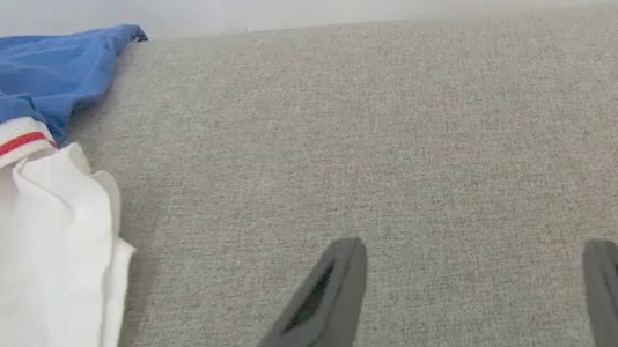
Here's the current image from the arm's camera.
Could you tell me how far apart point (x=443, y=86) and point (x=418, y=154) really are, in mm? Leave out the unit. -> 55
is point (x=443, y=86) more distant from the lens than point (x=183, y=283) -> Yes.
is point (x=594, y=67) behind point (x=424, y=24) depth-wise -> No.
